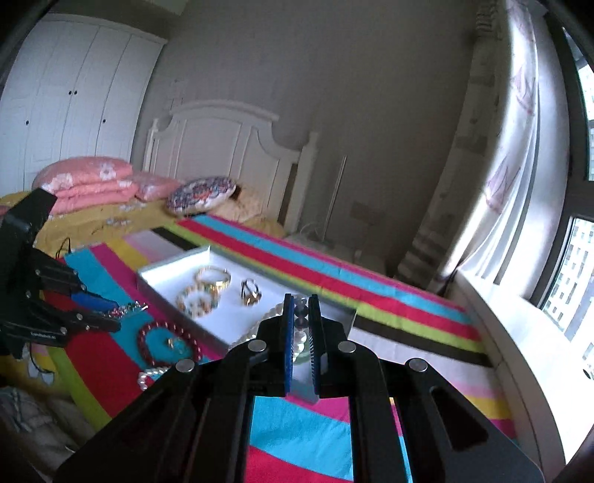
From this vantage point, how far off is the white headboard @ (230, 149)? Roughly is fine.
134 cm

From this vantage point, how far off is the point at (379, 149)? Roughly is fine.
107 cm

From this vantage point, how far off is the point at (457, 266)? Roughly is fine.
62 cm

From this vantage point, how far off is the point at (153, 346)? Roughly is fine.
21 cm

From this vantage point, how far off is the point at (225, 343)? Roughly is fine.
22 cm

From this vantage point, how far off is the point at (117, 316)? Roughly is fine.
18 cm

